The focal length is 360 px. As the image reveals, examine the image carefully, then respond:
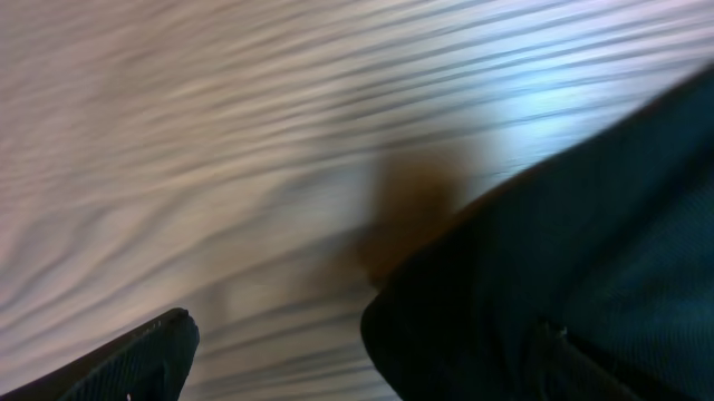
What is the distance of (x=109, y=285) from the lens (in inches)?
5.10

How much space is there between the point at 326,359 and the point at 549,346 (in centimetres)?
6.4

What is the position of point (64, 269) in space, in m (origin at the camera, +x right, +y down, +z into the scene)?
(-0.110, 0.025, 0.133)

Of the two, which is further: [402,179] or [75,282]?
[75,282]

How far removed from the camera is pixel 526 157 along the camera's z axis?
95 mm

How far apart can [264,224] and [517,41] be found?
88 mm

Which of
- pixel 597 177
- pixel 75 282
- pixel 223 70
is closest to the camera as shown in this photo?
pixel 597 177

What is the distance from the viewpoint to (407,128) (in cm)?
10.2

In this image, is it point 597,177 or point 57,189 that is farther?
point 57,189

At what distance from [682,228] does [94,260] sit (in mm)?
180

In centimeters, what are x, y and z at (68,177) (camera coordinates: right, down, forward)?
(-10.4, -0.9, 12.9)

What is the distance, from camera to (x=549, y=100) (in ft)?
0.30

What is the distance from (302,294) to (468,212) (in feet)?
0.18

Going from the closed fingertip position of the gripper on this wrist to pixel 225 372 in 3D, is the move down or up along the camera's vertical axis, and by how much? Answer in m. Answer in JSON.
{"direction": "down", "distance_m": 0.024}

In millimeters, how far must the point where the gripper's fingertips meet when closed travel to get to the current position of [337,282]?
18

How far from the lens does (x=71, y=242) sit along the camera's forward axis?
0.13 meters

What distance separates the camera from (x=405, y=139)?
0.10 meters

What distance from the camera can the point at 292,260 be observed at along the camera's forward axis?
11.3 cm

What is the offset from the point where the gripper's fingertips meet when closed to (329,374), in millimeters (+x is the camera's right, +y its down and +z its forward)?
(-8, 21, 18)

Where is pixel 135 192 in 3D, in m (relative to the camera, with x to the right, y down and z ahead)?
(-0.076, -0.003, 0.123)

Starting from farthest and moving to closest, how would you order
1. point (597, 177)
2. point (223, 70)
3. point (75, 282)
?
point (75, 282)
point (223, 70)
point (597, 177)

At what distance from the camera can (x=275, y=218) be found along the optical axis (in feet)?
0.37

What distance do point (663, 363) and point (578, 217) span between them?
4.3 cm

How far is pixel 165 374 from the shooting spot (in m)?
0.08

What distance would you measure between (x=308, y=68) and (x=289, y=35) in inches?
0.46

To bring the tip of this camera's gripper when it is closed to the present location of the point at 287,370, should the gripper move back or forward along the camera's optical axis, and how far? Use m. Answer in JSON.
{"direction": "forward", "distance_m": 0.021}

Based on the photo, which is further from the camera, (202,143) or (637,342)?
(202,143)
